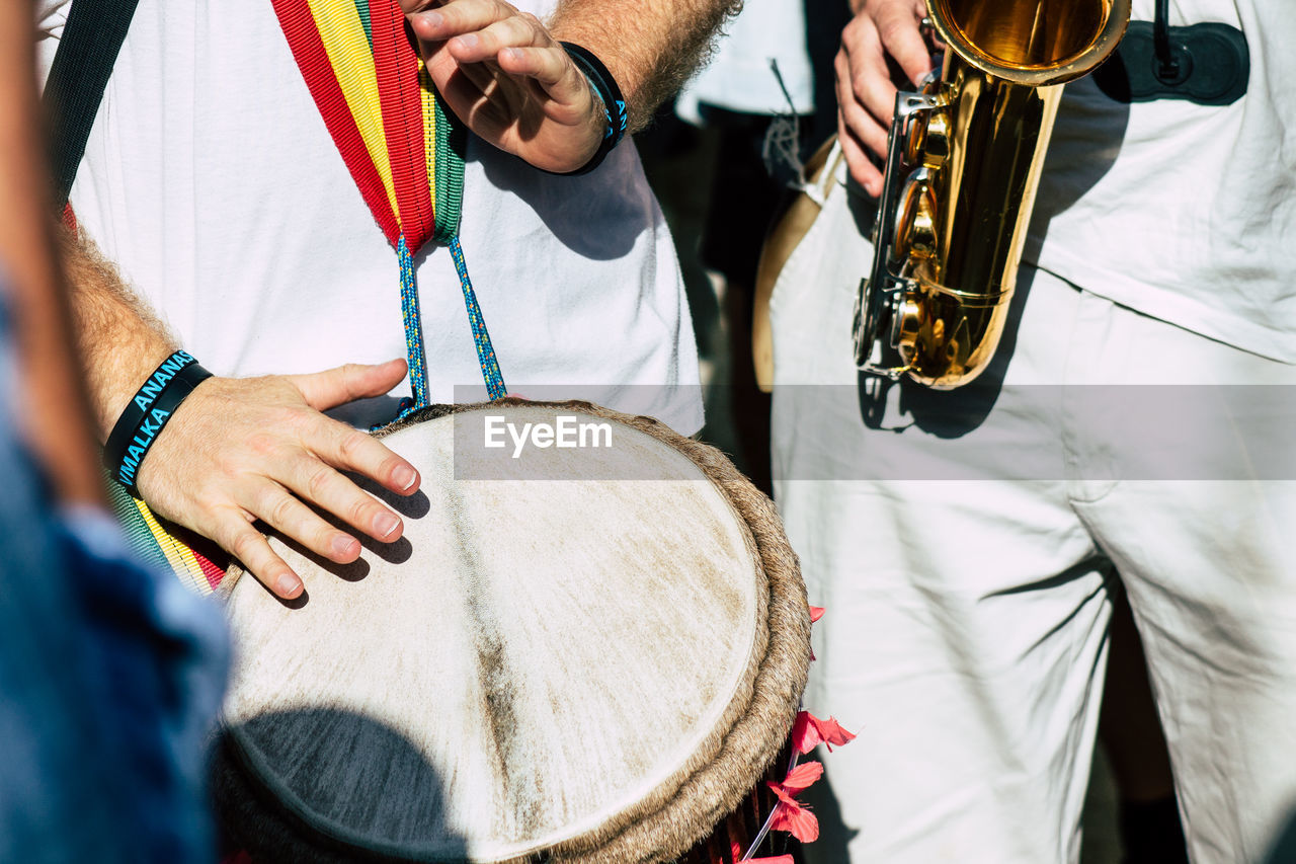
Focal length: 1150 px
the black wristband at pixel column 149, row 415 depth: 643 mm
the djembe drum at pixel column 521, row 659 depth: 575 mm
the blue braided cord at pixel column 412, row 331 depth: 733 mm
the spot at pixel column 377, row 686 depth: 561 mm
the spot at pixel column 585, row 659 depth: 575 mm
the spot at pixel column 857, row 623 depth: 955 mm
